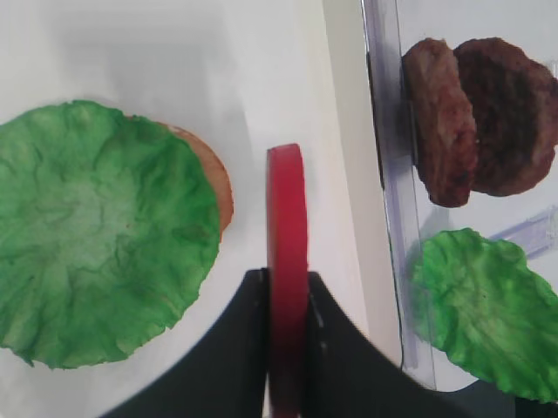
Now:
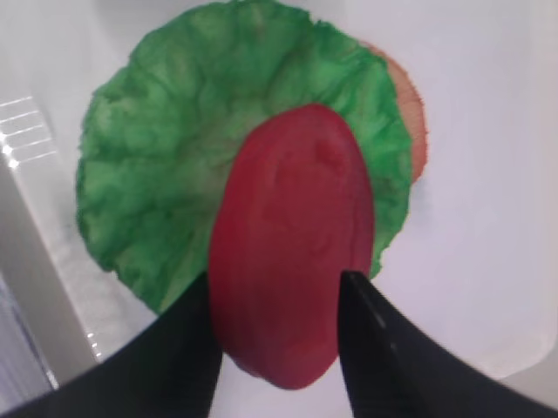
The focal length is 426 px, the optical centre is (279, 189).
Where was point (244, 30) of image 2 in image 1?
[73, 123]
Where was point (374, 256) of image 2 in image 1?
[195, 286]
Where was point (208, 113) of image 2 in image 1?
[46, 182]
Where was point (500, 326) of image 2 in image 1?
hidden
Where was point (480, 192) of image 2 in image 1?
hidden
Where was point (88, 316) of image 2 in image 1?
out of view
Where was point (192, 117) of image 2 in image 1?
[31, 186]
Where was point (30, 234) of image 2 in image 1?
out of view
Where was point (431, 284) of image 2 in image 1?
hidden
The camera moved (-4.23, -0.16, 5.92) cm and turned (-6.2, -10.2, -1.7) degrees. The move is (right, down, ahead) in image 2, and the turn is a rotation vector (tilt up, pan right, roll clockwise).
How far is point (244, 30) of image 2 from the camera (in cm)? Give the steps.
Match in image 1: (73, 123)
Lens distortion: small
Corrected for the turn = (73, 123) rotated by (6.2, 10.2, 1.7) degrees = (159, 76)
Parallax in x = 159 − 244 = -85 px
Pixels from centre = 159 − 279 = -120 px
Depth = (focal length × move right − pixels from centre × move ahead) ÷ parallax = (426 × (-4.23) − (-120) × 5.92) ÷ (-85) = (-1801.98 − (-710.4)) ÷ (-85) = -1091.58 ÷ (-85) = 12.8 cm
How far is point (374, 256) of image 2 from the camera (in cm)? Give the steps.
Match in image 1: (195, 286)
Lens distortion: small
Corrected for the turn = (195, 286) rotated by (6.2, 10.2, 1.7) degrees = (271, 236)
Parallax in x = 271 − 374 = -103 px
Pixels from centre = 271 − 279 = -8 px
Depth = (focal length × move right − pixels from centre × move ahead) ÷ parallax = (426 × (-4.23) − (-8) × 5.92) ÷ (-103) = (-1801.98 − (-47.36)) ÷ (-103) = -1754.62 ÷ (-103) = 17.0 cm
